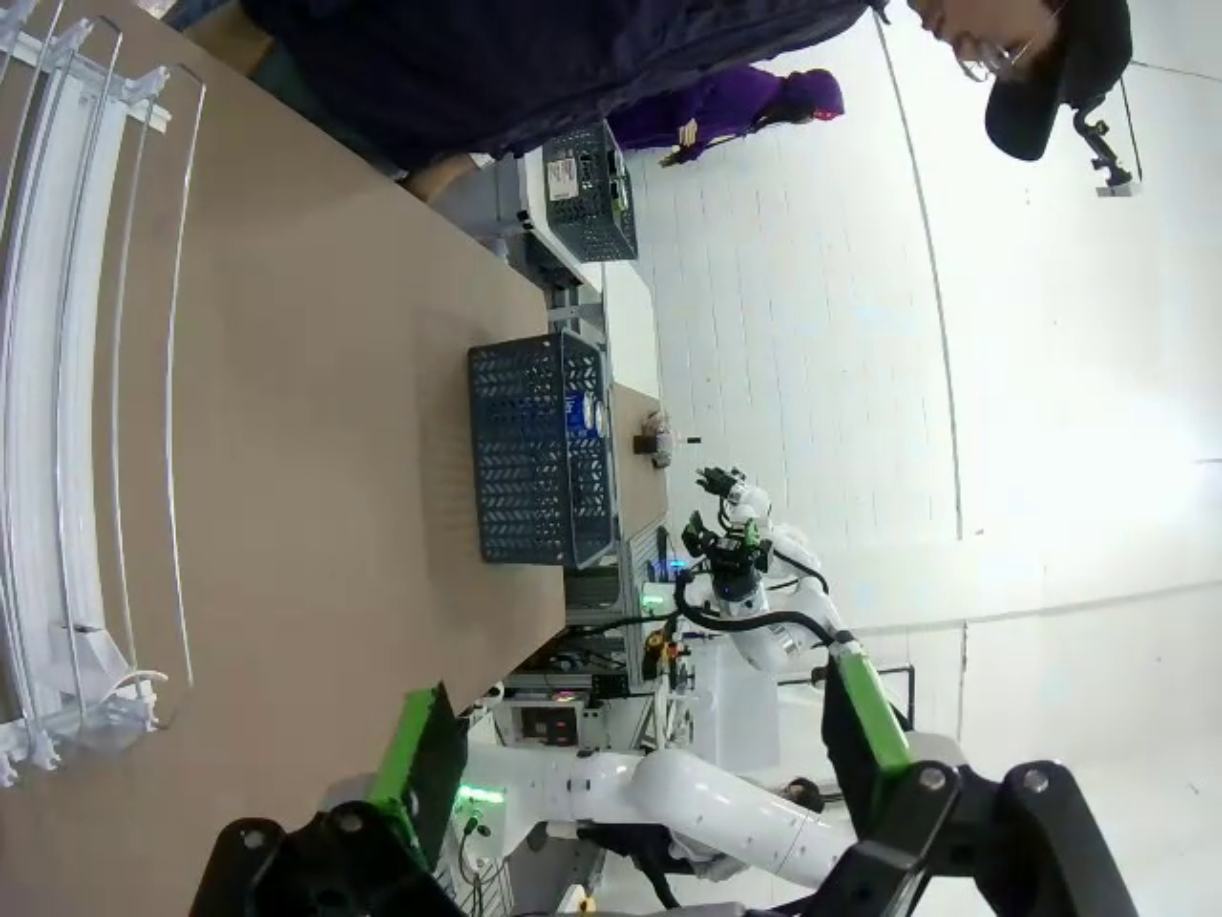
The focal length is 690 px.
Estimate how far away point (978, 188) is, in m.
3.669
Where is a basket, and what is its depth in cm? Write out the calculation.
Location: (518, 459)
Edges: (533, 337), (549, 563)
Span in the image = √((549 - 533)² + (563 - 337)²) = 227 px
Real span ≈ 28.4 cm
Distance = focal length × real span / span in the image = 690 × 28.4 / 227 = 86.3 cm
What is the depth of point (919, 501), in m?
3.853
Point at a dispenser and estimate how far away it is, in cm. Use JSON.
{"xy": [77, 383], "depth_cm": 29.1}
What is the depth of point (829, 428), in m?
4.008
